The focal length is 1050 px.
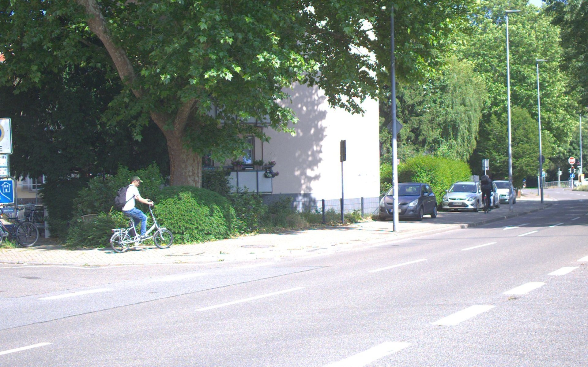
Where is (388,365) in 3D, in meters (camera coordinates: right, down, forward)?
(0.78, 1.49, 8.51)

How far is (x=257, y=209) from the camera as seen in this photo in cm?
3012

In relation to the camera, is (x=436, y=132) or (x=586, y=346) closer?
(x=586, y=346)

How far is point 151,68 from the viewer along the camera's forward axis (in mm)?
29532

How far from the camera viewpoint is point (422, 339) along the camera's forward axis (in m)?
9.93

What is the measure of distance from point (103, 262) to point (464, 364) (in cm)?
1544

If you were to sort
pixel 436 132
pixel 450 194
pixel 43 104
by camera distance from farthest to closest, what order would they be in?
pixel 436 132, pixel 450 194, pixel 43 104

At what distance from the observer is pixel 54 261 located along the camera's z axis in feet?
77.4

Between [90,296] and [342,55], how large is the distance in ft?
64.4

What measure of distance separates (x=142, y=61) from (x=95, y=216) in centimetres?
481

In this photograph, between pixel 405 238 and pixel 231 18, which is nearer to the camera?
pixel 231 18

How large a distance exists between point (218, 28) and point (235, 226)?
6254 mm

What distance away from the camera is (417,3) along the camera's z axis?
2924 cm

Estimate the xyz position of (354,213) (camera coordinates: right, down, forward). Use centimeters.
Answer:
(247, 130, 4128)

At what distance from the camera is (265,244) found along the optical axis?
26.3m

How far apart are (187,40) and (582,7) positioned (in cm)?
1385

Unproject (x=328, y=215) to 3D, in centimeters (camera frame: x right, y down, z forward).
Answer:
(133, 130, 3819)

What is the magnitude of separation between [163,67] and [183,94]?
93cm

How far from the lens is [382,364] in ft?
28.2

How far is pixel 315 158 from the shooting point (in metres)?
43.7

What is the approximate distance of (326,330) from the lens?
1070 centimetres

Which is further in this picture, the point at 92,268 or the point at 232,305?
the point at 92,268

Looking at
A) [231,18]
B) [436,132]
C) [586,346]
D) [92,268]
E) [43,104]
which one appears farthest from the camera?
[436,132]
